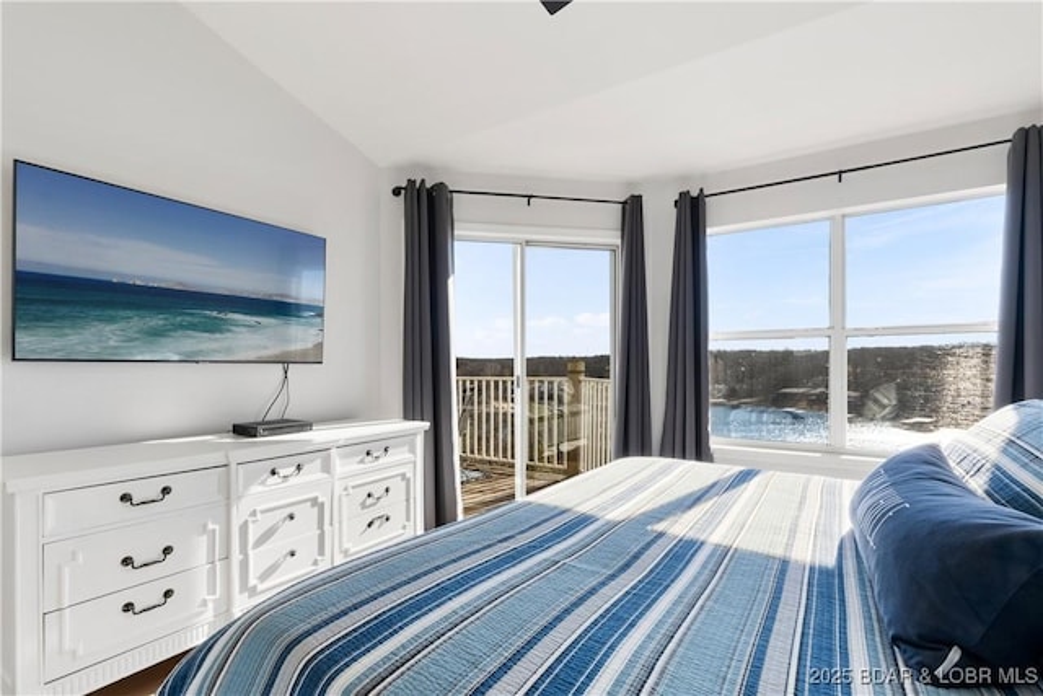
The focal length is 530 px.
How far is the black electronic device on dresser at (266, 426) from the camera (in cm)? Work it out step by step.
Edges: (231, 431), (312, 423)
True size ≈ 36.4 cm
Apparent size = √((312 - 231)² + (431 - 423)²) = 81 px
Depth = focal length × true size / apparent size = 530 × 36.4 / 81 = 238.2 cm
